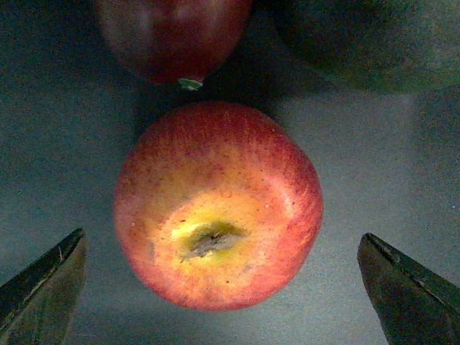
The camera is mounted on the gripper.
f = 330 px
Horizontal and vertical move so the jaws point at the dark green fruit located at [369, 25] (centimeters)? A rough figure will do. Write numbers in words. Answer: Right by four centimetres and up by six centimetres.
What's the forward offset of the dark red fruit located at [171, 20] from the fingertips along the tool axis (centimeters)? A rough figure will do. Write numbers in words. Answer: Three centimetres.
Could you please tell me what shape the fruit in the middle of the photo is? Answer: Round, slightly flattened
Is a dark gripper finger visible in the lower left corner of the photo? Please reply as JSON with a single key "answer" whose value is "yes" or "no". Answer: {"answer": "yes"}
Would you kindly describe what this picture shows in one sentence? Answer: A red and yellow apple sits on a plain grey surface, with a dark red object and a dark green object partly visible above it.
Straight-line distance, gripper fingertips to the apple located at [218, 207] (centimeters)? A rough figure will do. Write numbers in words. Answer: One centimetre.
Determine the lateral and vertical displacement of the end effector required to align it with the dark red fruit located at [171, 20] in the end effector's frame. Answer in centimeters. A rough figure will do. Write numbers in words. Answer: Left by two centimetres and up by six centimetres.
